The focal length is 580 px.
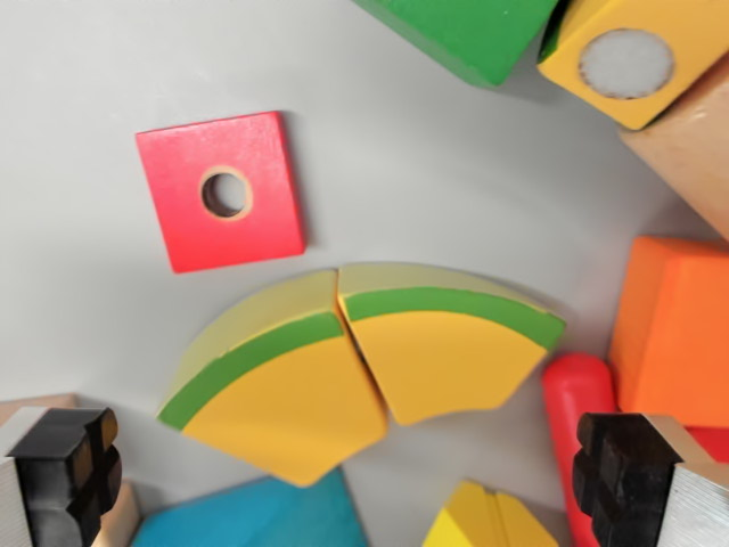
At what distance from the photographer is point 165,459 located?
170 millimetres

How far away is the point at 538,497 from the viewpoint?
0.178 metres

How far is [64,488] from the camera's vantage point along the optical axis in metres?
0.099

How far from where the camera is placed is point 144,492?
6.80 inches

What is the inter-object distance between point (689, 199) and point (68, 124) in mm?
144

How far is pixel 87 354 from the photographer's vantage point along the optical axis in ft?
0.526

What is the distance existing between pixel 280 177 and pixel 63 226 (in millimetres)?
58

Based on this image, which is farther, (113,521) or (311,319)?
(113,521)

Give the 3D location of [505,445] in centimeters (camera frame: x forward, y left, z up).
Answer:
(17.3, -3.3, -5.0)

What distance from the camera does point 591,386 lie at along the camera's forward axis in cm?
15.3

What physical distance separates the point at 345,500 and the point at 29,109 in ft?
0.431

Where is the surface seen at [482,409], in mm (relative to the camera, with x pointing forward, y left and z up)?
(155, -24, -36)

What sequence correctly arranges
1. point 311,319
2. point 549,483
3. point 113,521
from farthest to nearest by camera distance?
point 549,483
point 113,521
point 311,319

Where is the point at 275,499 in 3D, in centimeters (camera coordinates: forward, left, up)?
(16.2, 3.0, -6.2)

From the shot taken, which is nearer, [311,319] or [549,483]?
[311,319]

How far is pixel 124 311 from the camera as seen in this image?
0.158 meters

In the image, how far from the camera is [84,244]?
0.152 meters

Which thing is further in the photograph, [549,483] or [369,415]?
[549,483]

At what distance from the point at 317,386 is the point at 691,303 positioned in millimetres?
88

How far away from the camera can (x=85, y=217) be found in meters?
0.150

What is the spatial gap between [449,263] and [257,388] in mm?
58

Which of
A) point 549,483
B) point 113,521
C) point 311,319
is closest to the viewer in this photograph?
point 311,319

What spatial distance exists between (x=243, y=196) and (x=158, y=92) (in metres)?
0.031
